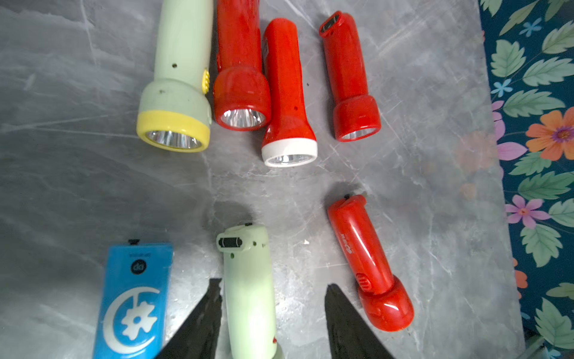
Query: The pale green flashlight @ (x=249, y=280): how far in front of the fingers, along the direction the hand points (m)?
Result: Close to 0.034 m.
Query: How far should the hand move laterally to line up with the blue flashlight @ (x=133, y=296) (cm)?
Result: 8.2 cm to the left or so.
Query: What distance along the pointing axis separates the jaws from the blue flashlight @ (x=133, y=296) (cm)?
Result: 1.2 cm ahead.
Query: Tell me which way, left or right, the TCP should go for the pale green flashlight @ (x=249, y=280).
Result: From what I can see, left.
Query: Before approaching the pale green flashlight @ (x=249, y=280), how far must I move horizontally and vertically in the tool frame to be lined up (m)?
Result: Move the gripper 0.020 m to the left and 0.034 m down.
